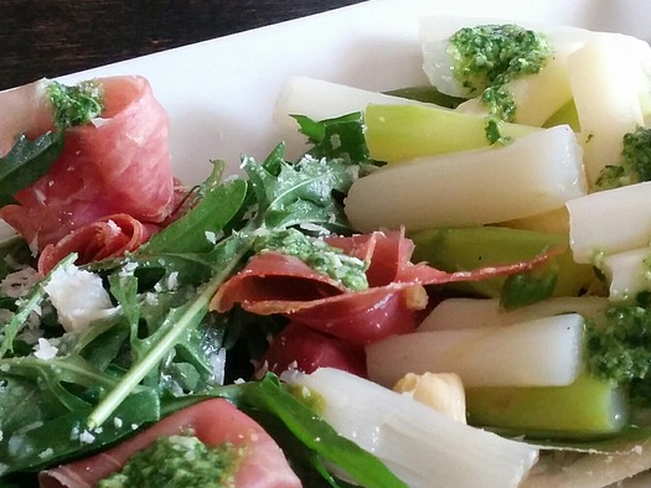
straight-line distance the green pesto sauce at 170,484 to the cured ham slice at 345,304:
62 mm.
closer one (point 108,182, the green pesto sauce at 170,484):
The green pesto sauce at 170,484.
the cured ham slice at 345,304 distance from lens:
271 mm.
